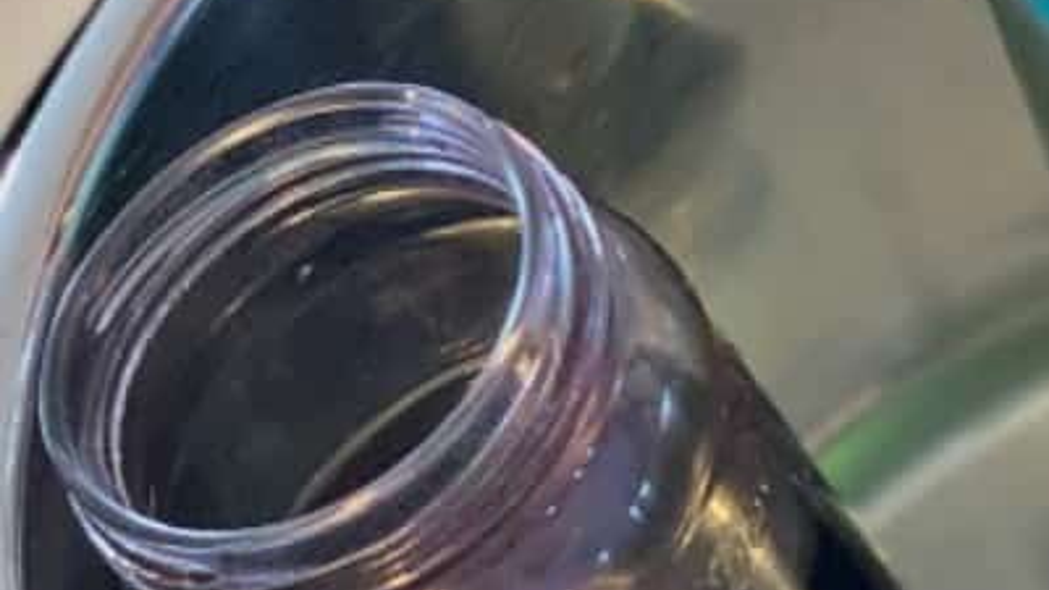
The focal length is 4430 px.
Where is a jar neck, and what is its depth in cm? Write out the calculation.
Location: (274, 253)
Edges: (69, 489), (588, 205)
Span in pixels = √((588 − 69)² + (489 − 205)²) = 592 px
Real span ≈ 6.1 cm
Depth = focal length × real span ÷ span in pixels = 4430 × 6.1 ÷ 592 = 45.6 cm
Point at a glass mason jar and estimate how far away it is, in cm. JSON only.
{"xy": [491, 551], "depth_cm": 43.9}
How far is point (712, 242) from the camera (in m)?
0.55
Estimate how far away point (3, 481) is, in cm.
45.1
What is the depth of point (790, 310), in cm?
56.6
